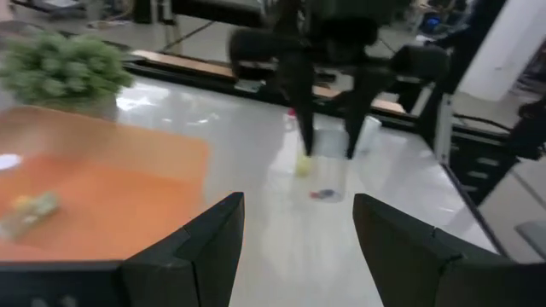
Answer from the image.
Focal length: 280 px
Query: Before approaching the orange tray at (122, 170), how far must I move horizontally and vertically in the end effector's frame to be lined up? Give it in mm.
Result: Left: 218 mm, then down: 90 mm
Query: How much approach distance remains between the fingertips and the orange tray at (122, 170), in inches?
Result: About 9.7 in
